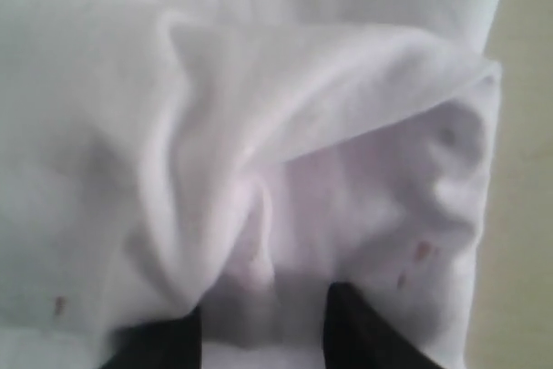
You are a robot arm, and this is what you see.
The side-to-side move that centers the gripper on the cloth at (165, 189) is 0.9 in to the left.
